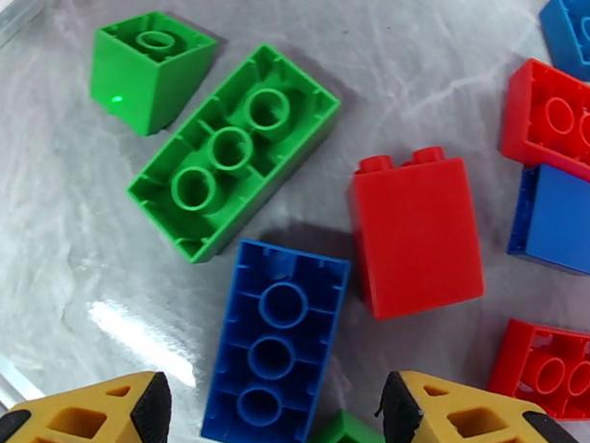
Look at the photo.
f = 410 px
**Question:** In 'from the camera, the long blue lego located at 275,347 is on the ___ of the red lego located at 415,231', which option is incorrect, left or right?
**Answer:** right

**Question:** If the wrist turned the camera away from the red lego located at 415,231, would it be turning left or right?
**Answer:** left

